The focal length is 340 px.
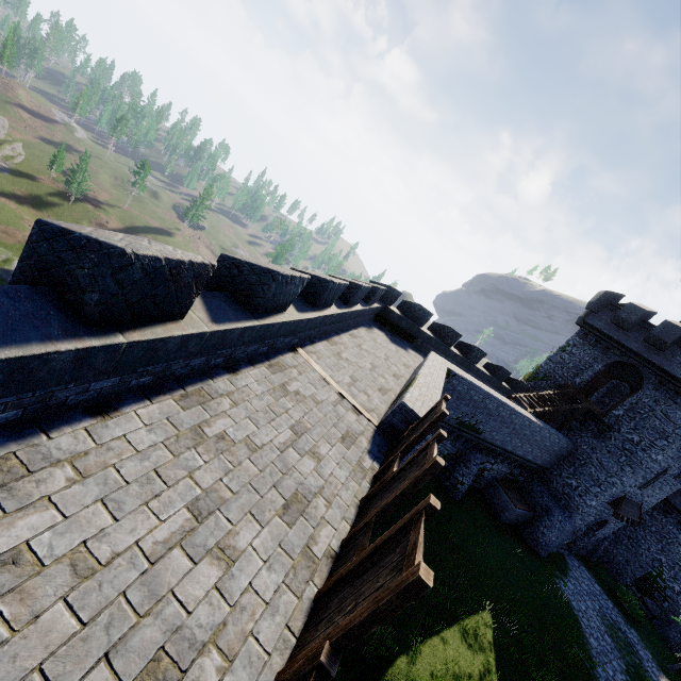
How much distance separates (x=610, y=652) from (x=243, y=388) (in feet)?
88.0

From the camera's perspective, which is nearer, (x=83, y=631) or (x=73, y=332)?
(x=83, y=631)

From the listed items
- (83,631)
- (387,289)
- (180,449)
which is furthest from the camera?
(387,289)

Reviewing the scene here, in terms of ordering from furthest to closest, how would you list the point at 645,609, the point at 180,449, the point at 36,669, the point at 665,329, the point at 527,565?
the point at 645,609
the point at 665,329
the point at 527,565
the point at 180,449
the point at 36,669

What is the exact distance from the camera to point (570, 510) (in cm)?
2355

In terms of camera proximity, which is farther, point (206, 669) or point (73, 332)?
point (73, 332)

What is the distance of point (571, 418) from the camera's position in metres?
24.0

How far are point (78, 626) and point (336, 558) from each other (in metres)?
2.98

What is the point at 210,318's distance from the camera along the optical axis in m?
5.29

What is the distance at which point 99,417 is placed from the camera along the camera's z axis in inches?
160

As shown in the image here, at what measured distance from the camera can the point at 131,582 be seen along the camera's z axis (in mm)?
3045

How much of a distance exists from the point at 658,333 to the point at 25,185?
87.1 metres

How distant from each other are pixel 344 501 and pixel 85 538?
3.65 meters

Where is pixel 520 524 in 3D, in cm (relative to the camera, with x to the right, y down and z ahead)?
(1304, 1327, 2462)

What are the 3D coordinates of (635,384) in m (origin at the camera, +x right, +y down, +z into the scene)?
(21.14, 3.16, 24.38)

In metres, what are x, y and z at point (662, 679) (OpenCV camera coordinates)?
(19.38, 20.40, 20.50)

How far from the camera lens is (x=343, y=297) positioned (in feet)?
38.8

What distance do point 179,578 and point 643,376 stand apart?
98.9 feet

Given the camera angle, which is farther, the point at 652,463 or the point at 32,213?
the point at 32,213

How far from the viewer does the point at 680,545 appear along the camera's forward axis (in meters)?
28.5

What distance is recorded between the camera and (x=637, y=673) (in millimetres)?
19375

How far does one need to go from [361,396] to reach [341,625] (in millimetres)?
6641

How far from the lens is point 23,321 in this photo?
312 cm
